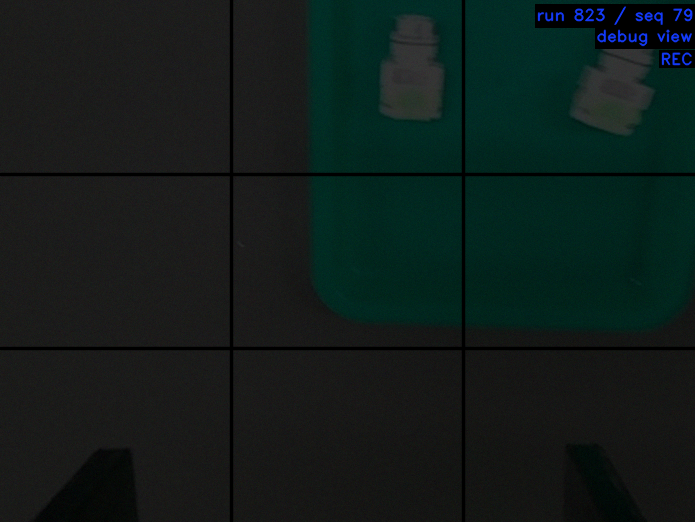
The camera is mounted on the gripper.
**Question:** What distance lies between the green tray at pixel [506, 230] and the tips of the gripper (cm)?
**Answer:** 38.0 cm

